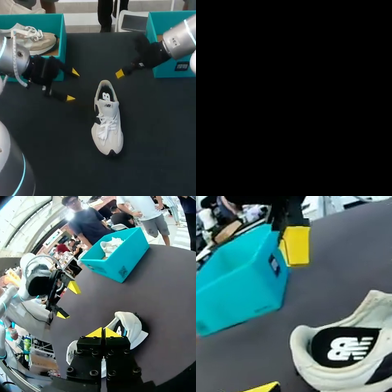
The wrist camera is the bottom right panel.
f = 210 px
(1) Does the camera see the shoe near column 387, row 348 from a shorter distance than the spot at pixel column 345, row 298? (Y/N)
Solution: Y.
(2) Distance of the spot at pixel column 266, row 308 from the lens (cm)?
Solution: 51.0 centimetres.
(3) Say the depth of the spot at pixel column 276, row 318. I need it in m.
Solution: 0.485 metres.
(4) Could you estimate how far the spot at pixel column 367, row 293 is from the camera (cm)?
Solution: 40.6 centimetres.
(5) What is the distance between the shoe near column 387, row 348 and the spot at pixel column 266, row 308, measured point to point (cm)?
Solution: 36.3 centimetres.
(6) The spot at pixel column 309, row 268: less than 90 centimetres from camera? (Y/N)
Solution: Y.
